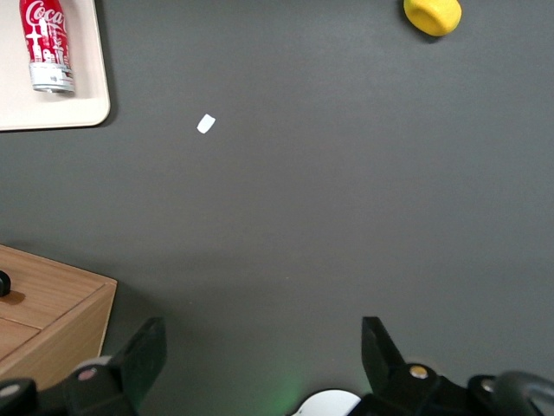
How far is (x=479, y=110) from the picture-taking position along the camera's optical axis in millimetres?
522

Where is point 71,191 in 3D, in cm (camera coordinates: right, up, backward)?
(-35.1, 2.9, -55.4)

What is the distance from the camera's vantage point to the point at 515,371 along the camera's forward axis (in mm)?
618

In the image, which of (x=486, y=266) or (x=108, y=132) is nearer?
(x=108, y=132)

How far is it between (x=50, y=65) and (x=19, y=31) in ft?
0.32

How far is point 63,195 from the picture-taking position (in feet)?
1.82

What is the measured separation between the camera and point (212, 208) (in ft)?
1.83

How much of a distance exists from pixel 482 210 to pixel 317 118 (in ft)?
1.04

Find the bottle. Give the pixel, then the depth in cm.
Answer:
[48, 43], 47.1 cm

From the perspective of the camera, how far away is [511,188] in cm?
54.8

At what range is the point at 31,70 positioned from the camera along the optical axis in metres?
0.48

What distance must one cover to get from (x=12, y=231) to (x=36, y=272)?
4.17 inches

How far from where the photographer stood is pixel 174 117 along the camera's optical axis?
1.737 feet

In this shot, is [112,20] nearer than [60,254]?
Yes

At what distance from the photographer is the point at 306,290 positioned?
587 mm

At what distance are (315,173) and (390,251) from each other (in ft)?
0.62

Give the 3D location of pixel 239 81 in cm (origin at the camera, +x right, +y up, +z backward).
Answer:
(-6.5, 19.8, -51.8)

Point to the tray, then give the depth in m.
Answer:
[87,95], 0.522 m

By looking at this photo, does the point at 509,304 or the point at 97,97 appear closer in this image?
the point at 97,97
